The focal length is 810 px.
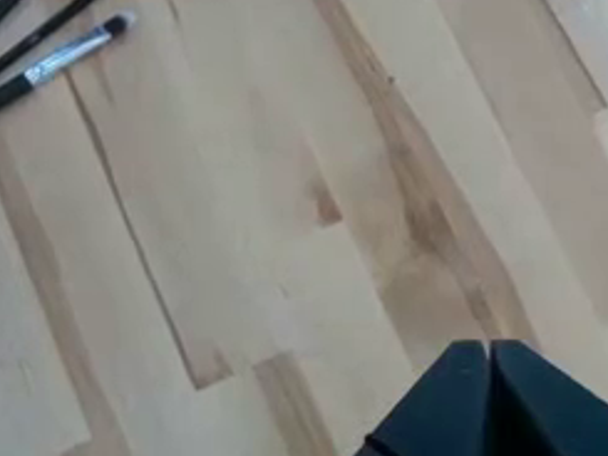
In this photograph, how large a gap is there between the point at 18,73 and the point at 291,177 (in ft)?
0.42

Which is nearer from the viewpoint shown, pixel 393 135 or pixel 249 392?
pixel 249 392

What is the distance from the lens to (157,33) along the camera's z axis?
1.280ft

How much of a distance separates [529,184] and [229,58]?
153 millimetres

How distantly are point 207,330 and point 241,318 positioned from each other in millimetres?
15

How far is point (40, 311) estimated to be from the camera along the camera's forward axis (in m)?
0.35

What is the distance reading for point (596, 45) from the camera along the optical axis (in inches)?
15.53

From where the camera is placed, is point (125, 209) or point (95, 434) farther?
point (125, 209)

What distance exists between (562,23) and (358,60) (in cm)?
10.7

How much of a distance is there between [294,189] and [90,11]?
126mm

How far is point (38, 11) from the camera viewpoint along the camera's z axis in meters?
0.39

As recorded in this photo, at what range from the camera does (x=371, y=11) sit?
0.40 meters

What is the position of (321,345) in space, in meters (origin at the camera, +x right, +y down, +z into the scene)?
(0.009, 0.051, 0.352)

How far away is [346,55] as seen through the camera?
15.33 inches

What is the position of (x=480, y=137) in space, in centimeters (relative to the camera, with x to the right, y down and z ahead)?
(8.5, -4.3, 38.0)

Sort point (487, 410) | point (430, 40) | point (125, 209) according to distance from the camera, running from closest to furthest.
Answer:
point (487, 410) < point (125, 209) < point (430, 40)

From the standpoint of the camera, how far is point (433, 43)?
0.39 metres

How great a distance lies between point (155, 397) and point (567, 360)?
0.18 meters

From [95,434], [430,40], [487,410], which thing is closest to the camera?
[487,410]

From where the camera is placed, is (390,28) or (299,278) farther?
(390,28)

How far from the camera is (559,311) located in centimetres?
35.7

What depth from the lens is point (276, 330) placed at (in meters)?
0.35

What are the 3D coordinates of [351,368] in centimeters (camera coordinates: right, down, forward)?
(2.1, 6.1, 35.0)
